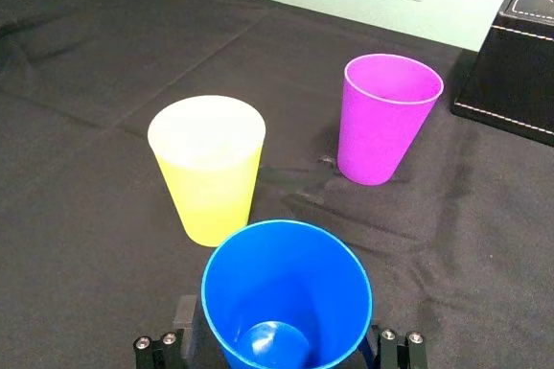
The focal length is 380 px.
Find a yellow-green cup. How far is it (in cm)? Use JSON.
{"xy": [209, 169], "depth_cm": 18.5}
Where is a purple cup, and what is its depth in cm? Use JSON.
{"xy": [386, 117], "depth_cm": 23.6}
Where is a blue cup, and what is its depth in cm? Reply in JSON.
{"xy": [285, 303], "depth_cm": 18.7}
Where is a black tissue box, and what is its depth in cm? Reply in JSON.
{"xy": [517, 53], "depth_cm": 30.0}
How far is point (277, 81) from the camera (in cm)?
39.5
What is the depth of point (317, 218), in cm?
26.9
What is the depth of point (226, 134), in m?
0.234
